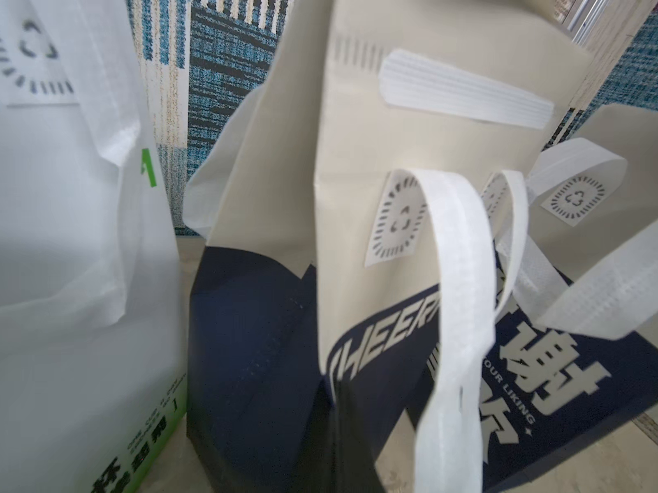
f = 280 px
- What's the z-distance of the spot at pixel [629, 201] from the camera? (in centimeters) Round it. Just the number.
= 16
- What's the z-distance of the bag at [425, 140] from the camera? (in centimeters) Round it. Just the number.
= 7
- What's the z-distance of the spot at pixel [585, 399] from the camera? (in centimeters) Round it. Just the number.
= 15
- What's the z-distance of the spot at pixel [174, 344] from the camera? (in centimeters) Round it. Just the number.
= 15
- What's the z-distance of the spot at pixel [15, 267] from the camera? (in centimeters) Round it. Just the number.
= 7
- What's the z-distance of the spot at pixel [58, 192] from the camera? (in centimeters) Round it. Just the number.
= 8
